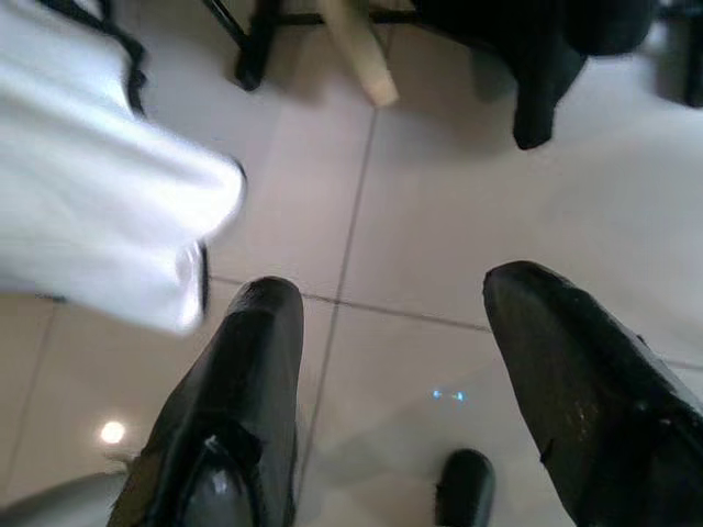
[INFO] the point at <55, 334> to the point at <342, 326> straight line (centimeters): 55.9
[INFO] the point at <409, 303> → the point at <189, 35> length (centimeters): 67.8
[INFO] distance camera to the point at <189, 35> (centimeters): 86.5
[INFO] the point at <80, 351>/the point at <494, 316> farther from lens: point at <80, 351>
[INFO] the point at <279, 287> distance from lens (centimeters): 9.1
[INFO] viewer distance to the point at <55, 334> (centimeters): 82.6
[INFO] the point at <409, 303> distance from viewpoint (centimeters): 65.2
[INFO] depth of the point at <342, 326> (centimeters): 68.2
